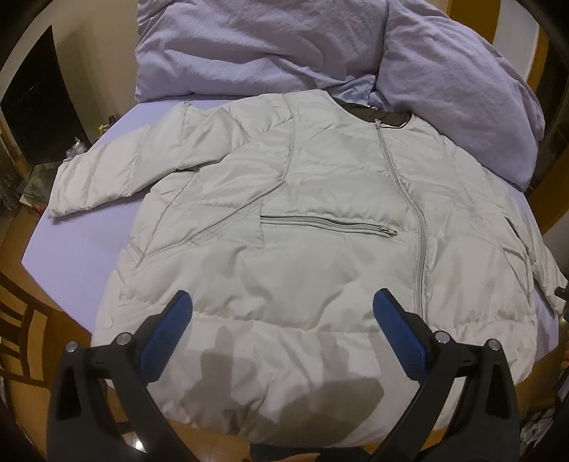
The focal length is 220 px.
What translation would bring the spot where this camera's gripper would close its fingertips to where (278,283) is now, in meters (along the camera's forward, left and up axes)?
(0.034, 0.003, -0.004)

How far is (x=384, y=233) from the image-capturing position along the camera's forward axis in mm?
184

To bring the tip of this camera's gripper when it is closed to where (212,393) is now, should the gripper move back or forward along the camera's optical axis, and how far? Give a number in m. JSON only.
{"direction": "back", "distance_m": 0.022}

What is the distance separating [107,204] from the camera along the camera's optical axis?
0.807 ft

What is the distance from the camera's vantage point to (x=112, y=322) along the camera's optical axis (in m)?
0.129

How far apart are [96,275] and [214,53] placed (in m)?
0.463

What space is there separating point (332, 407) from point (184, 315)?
108 mm

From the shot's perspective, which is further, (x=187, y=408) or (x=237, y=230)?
(x=237, y=230)

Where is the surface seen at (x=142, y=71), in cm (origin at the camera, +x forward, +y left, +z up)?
(35.8, 35.7, 40.6)

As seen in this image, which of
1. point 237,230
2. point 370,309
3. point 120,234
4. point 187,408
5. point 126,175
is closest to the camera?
point 187,408

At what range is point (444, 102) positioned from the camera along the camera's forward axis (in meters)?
0.309

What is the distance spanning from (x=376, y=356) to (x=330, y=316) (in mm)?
48

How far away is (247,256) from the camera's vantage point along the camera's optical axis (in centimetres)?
17.4

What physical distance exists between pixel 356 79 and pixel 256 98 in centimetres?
23.5

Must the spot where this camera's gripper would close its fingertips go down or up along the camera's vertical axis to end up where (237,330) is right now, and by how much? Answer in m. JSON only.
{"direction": "down", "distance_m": 0.037}

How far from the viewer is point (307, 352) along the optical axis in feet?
0.450

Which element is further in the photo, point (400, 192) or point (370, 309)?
point (400, 192)

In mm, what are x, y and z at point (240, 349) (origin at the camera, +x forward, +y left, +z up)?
(135, 30, -82)

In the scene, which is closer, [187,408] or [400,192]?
[187,408]

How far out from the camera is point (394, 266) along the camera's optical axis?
17.0 centimetres

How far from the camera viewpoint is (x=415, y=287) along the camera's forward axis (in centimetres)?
16.7

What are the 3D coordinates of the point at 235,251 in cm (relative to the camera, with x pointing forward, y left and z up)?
(17.4, 3.8, -1.6)

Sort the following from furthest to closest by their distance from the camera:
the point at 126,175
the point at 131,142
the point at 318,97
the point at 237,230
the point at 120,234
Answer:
the point at 318,97, the point at 131,142, the point at 126,175, the point at 120,234, the point at 237,230

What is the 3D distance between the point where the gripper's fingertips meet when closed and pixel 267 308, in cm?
3.8

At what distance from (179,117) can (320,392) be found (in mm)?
374

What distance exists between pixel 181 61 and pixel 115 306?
48.9 cm

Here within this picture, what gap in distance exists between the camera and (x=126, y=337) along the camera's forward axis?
6.3 centimetres
